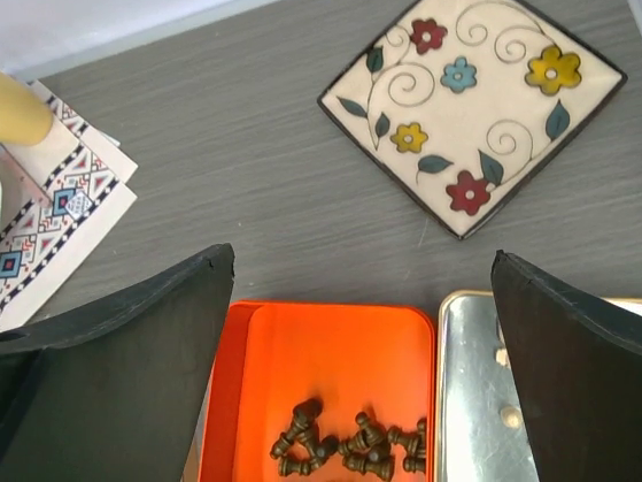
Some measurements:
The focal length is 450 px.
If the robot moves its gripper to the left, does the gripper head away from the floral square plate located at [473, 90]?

yep

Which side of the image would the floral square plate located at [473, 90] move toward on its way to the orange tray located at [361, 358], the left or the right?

left

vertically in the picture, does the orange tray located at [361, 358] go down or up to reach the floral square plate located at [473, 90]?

up

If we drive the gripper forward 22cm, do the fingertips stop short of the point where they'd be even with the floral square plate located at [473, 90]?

yep

